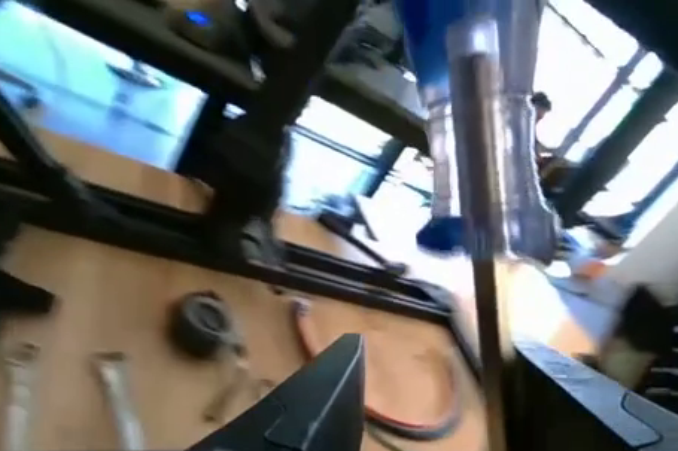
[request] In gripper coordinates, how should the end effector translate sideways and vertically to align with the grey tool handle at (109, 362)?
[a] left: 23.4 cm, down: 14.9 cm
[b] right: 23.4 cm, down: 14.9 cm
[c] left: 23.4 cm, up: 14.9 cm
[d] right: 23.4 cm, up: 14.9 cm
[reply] a
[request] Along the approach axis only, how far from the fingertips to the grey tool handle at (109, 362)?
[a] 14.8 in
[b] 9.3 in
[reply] b
